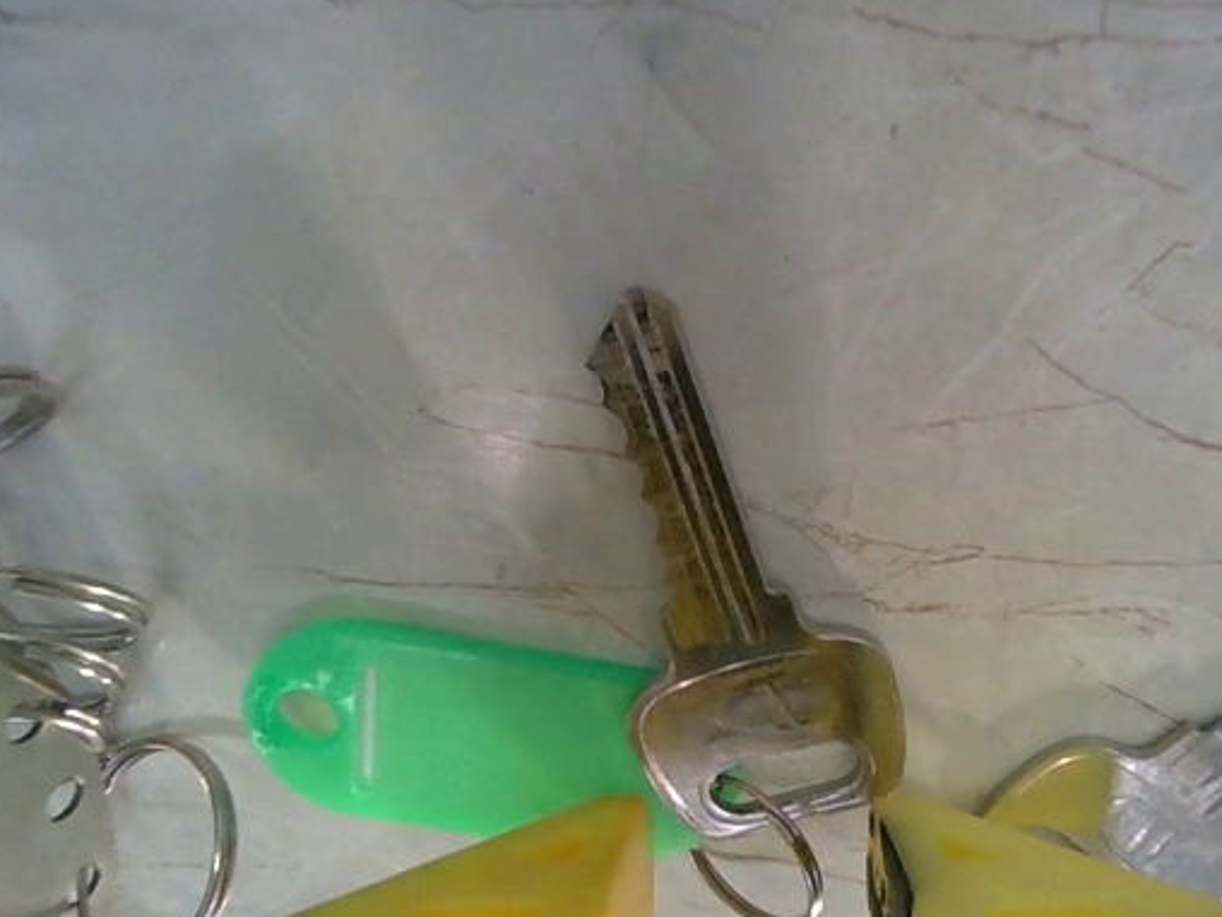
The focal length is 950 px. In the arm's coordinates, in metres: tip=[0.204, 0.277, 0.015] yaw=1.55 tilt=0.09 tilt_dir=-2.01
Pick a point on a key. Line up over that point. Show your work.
Key: pixel (761, 689)
Where the gripper would land: (759, 821)
Offset right in the image ≈ 0.000 m
Offset up in the image ≈ 0.018 m
Image right, in the arm's axes = (cos(yaw), sin(yaw)) = (cos(1.55), sin(1.55)) = (0.021, 1.000)
Image up, in the arm's axes = (-sin(yaw), cos(yaw)) = (-1.000, 0.021)
Move = offset right · image right + offset up · image up = 0.000 · (0.021, 1.000) + 0.018 · (-1.000, 0.021) = (-0.018, 0.000) m
Goal = tip + move = (0.204, 0.277) + (-0.018, 0.000) = (0.186, 0.277) m
Length of the move = √((-0.018)² + 0.000²) = 0.018 m
Lined up before moving (within 0.02 m)? 0.018 < 0.02, so yes
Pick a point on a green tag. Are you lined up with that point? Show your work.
Green tag: pixel (386, 720)
Where the gripper would land: (759, 821)
Offset right in the image ≈ -0.037 m
Offset up in the image ≈ 0.011 m
Image right, in the arm's axes = (cos(yaw), sin(yaw)) = (cos(1.55), sin(1.55)) = (0.021, 1.000)
Image up, in the arm's axes = (-sin(yaw), cos(yaw)) = (-1.000, 0.021)
Move = offset right · image right + offset up · image up = -0.037 · (0.021, 1.000) + 0.011 · (-1.000, 0.021) = (-0.012, -0.037) m
Goal = tip + move = (0.204, 0.277) + (-0.012, -0.037) = (0.192, 0.240) m
Length of the move = √((-0.012)² + (-0.037)²) = 0.039 m
Lined up (within 0.02 m)? 0.039 ≥ 0.02, so no
